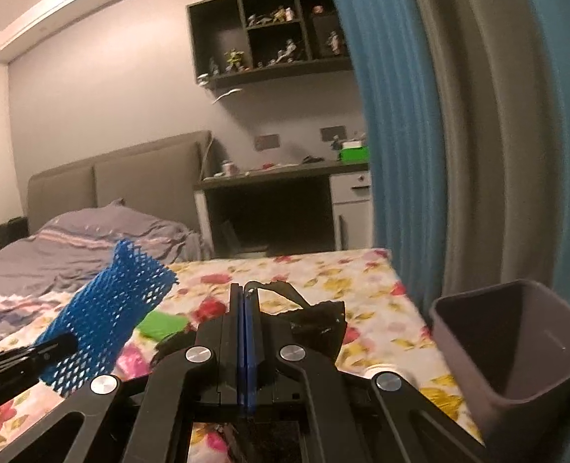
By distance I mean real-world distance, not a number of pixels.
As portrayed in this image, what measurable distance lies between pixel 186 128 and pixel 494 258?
207.0 cm

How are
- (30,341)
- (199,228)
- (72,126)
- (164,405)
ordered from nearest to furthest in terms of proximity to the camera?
(164,405)
(30,341)
(199,228)
(72,126)

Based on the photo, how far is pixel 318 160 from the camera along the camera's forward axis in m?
2.042

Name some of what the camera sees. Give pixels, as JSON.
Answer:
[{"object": "grey trash bin", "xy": [522, 361]}, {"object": "crumpled black plastic bag", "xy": [319, 322]}]

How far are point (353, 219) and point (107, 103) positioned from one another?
2065 millimetres

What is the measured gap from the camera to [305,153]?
2.074 meters

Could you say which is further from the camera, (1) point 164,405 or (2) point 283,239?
(2) point 283,239

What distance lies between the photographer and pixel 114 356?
0.227 meters

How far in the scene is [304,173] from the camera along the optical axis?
5.058 feet

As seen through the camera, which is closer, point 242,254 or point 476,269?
point 476,269

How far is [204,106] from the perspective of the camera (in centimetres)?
200.9

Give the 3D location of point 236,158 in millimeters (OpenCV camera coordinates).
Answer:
(-334, -515, 2100)

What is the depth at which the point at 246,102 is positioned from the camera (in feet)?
6.547

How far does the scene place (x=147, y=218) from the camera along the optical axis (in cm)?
179.3

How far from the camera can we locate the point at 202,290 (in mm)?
655

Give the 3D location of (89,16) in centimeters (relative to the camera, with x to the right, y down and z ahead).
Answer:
(-167.9, -194.9, 182.3)

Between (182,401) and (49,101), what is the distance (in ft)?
10.324

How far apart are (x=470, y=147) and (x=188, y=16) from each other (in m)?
1.916
